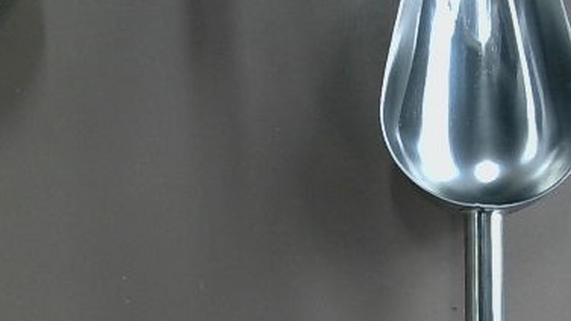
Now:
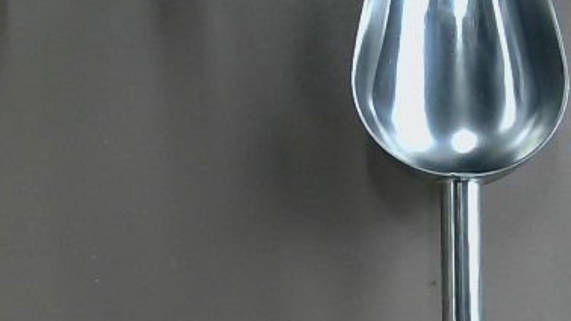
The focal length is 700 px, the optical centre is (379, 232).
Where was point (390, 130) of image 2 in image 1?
[415, 161]
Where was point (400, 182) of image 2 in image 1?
[423, 208]
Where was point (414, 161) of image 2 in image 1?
[439, 191]
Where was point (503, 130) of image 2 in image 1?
[525, 162]
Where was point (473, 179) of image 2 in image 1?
[496, 210]
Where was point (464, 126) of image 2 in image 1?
[487, 156]
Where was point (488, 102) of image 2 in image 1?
[510, 132]
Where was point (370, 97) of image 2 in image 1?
[396, 128]
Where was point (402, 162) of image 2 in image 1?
[427, 192]
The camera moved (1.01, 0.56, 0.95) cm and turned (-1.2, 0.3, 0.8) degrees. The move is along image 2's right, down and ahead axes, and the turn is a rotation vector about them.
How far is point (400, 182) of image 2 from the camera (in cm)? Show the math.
In image 1: (423, 208)
Lens distortion: small
Corrected for the turn = (423, 208) rotated by (1.2, -0.3, -0.8) degrees = (419, 193)
Shift in x = 419 − 400 = 19 px
Pixels from centre = 419 − 379 = 40 px
Depth = (focal length × move right − pixels from centre × move ahead) / shift = (700 × 1.01 − 40 × 0.95) / 19 = (707 − 38) / 19 = 669 / 19 = 35.2 cm
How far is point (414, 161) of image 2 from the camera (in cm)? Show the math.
In image 1: (439, 191)
Lens distortion: small
Corrected for the turn = (439, 191) rotated by (1.2, -0.3, -0.8) degrees = (435, 175)
Shift in x = 435 − 414 = 21 px
Pixels from centre = 435 − 379 = 56 px
Depth = (focal length × move right − pixels from centre × move ahead) / shift = (700 × 1.01 − 56 × 0.95) / 21 = (707 − 53.2) / 21 = 653.8 / 21 = 31.1 cm
